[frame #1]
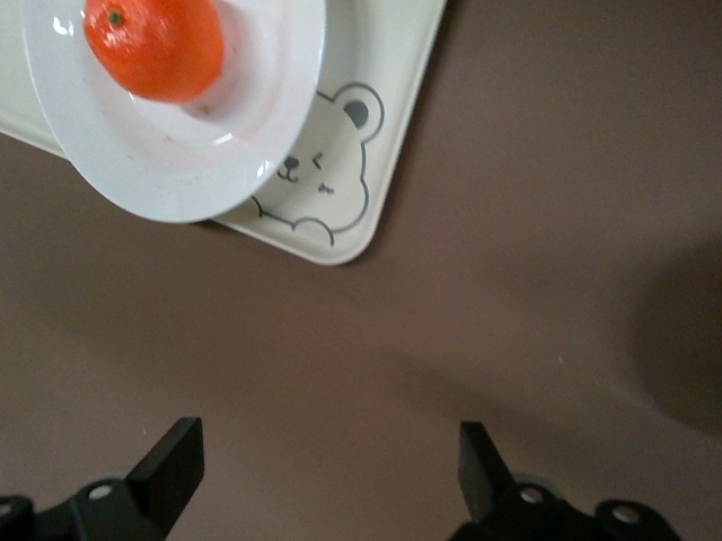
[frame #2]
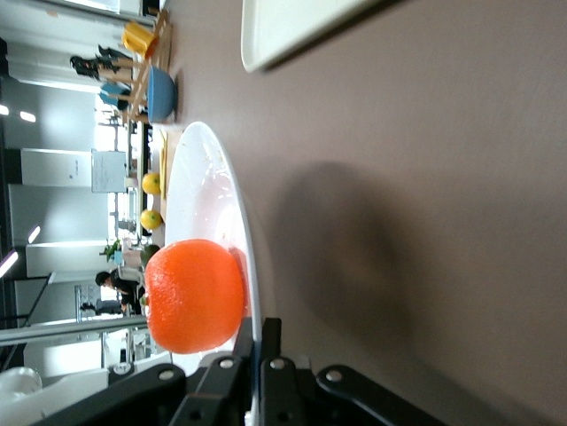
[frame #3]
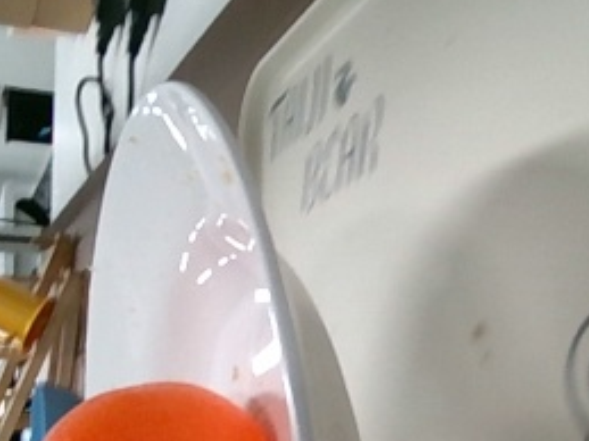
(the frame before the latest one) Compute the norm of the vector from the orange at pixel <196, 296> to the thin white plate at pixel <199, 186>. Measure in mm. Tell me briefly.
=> Estimated: 102 millimetres.
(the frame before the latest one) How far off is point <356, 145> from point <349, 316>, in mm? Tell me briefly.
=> It's about 107 millimetres.
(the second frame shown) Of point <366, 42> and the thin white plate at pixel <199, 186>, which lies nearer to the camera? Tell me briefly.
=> Point <366, 42> is closest.
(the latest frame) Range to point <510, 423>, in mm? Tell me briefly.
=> It's 250 millimetres away.
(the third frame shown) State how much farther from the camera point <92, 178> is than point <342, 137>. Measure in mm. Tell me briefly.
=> Something like 674 millimetres.
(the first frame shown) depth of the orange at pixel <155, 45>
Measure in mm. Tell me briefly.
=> 235 millimetres, roughly.
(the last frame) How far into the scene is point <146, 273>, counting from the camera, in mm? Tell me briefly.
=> About 282 millimetres from the camera.
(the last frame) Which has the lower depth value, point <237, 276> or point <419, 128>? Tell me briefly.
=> Point <237, 276>, by the look of it.
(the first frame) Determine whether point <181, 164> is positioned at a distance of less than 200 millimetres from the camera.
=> No
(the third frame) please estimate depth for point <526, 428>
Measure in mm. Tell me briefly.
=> 243 millimetres, roughly.
